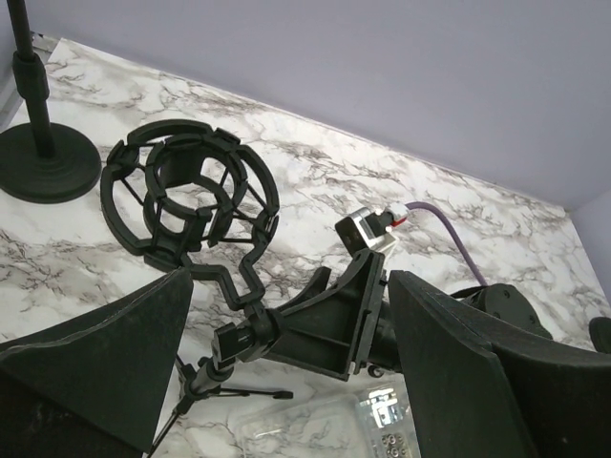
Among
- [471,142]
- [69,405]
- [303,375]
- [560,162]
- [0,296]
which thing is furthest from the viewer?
[560,162]

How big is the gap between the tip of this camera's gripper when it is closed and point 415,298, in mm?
53

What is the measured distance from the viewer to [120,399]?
0.295 ft

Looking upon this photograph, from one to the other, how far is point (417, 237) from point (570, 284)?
1.287ft

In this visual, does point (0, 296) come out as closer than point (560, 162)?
Yes

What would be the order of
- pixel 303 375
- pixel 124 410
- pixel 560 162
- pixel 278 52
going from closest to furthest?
pixel 124 410 < pixel 303 375 < pixel 278 52 < pixel 560 162

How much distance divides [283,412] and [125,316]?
36.5 cm

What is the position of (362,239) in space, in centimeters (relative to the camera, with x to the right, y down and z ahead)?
(5.0, 0.5, 34.6)

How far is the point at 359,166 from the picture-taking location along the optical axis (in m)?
0.673

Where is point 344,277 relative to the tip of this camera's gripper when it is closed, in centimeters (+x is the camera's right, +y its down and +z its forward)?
(3.5, 1.5, 14.5)

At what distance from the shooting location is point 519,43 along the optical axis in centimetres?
56.5

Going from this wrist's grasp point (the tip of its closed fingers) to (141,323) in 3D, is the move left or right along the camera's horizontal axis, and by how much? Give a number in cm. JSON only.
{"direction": "left", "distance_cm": 3.9}

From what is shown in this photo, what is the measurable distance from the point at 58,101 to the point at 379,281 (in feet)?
1.561

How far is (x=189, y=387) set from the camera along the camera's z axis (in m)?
0.340

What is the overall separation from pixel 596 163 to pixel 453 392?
0.942m

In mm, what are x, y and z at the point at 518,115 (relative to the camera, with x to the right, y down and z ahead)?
(390, -218, 686)

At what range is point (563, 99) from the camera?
2.149 ft

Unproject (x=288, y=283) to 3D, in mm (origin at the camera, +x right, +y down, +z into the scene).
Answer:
(-25, 66, 494)

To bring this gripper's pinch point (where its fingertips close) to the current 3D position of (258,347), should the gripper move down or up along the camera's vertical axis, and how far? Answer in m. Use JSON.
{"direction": "down", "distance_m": 0.058}

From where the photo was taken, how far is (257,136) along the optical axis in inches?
23.75

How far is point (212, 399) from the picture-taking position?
1.278 feet

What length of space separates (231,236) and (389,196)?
0.307 m

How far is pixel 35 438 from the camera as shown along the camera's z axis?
6.4 centimetres

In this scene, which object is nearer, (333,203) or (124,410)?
(124,410)

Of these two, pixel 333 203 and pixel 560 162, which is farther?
pixel 560 162

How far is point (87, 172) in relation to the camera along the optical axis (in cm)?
43.8
